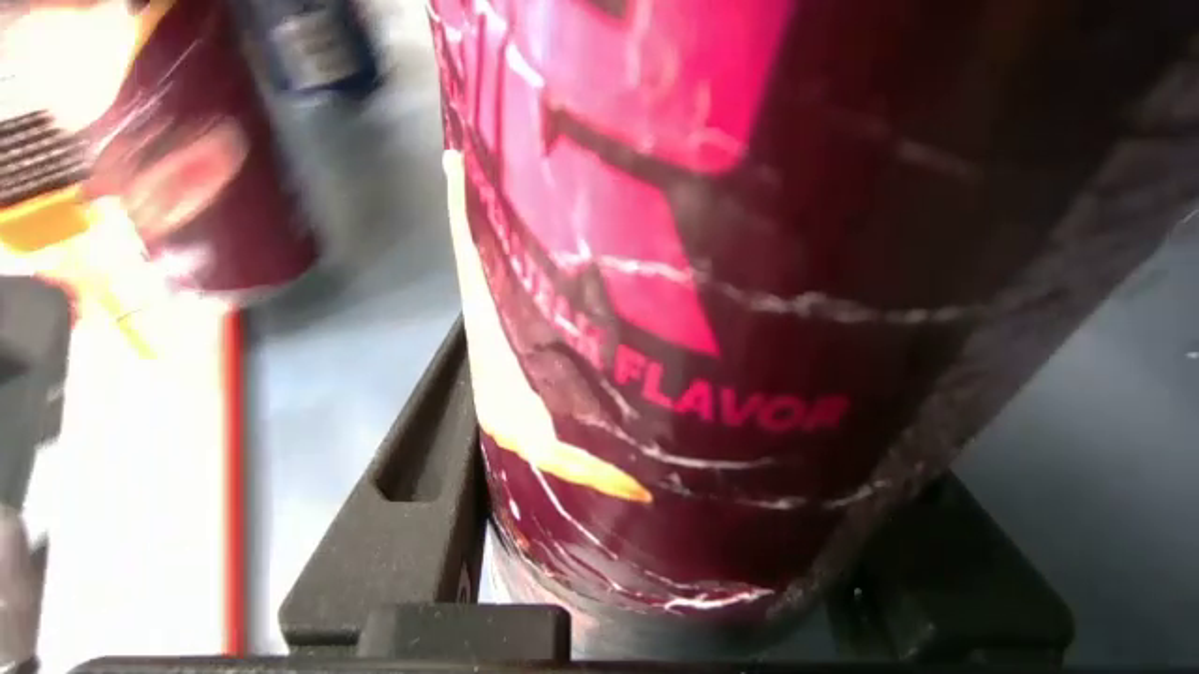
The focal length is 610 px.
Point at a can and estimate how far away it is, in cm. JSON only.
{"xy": [184, 152], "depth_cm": 17.7}
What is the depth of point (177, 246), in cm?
19.3
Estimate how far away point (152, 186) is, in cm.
18.0
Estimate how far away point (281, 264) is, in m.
0.215
